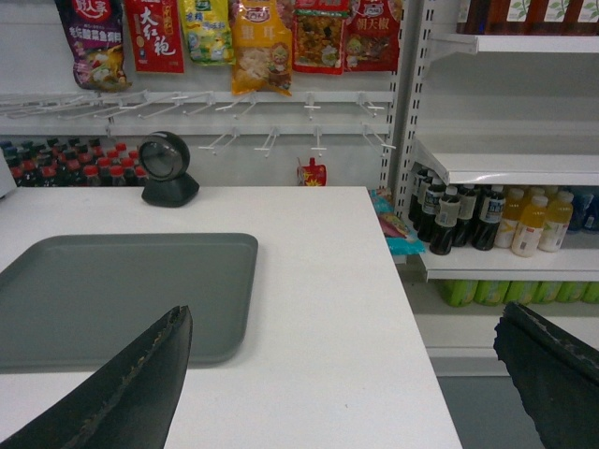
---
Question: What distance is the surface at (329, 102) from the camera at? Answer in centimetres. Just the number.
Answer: 113.5

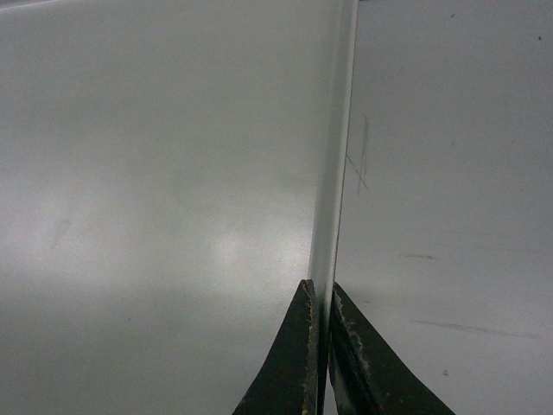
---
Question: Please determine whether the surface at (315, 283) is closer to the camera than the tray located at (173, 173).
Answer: Yes.

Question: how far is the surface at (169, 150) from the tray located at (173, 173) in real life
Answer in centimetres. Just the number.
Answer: 1.1

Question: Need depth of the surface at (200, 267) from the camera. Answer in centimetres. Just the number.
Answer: 11.6

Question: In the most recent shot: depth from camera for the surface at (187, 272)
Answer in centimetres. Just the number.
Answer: 11.6

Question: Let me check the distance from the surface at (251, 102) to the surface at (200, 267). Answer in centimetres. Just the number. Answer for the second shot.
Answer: 6.8

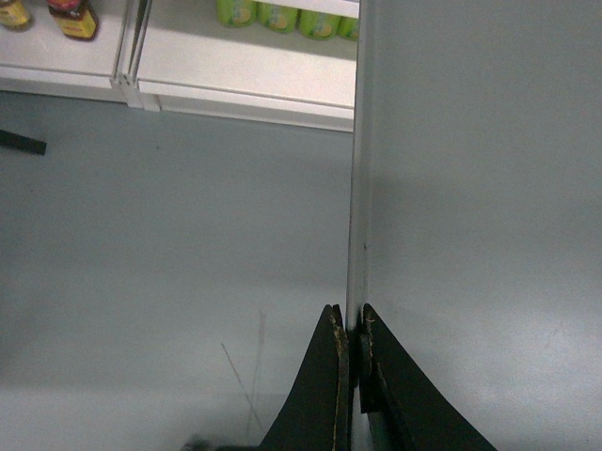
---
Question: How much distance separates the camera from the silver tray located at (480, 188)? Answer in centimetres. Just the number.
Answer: 12.0

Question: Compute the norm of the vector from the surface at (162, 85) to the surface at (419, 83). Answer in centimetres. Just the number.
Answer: 86.9

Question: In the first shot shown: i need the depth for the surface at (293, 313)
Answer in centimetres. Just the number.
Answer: 46.2

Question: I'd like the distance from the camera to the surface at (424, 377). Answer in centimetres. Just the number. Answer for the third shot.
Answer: 7.4

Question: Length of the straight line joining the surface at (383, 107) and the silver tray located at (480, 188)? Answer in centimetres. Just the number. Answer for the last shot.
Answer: 4.0

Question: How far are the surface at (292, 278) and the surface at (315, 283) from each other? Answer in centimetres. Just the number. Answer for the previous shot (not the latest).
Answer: 3.0

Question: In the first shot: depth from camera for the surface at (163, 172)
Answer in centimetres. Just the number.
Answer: 69.2

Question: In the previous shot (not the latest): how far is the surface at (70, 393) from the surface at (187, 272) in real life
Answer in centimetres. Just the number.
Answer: 6.1

